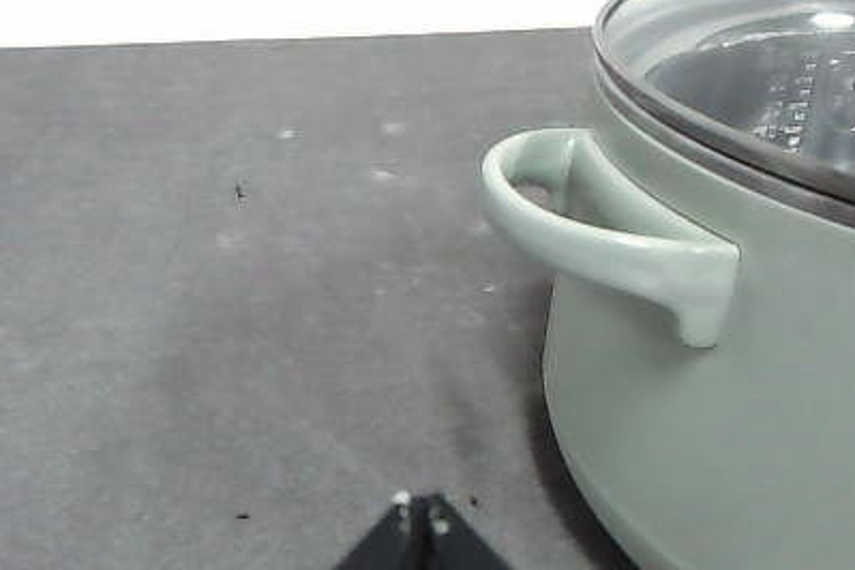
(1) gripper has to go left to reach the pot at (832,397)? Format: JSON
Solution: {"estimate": false}
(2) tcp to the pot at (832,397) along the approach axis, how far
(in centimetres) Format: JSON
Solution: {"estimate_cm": 5.6}
